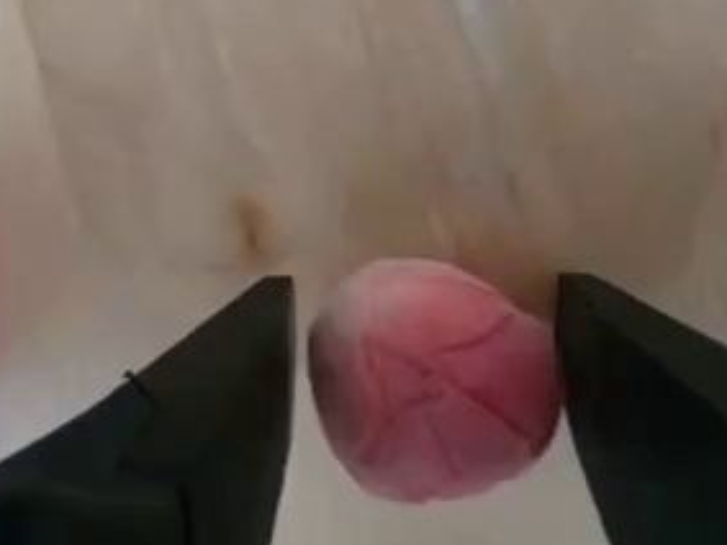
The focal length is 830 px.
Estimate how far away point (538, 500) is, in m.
0.119
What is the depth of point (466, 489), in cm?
9.8
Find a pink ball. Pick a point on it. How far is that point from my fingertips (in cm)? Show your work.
Where the fingertips would meet: pixel (422, 308), depth ≈ 10.9 cm
Pink ball: pixel (432, 358), depth ≈ 9.5 cm
Forward = object depth - fingertip depth = 9.5 - 10.9 = -1.4 cm
Right of the fingertips ≈ 0.0 cm
Down from the fingertips ≈ 0.3 cm
Straight-line distance = √(forward² + right² + down²) = √((-1.4)² + 0.0² + 0.3²) = 1.4 cm
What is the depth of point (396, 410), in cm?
9.5
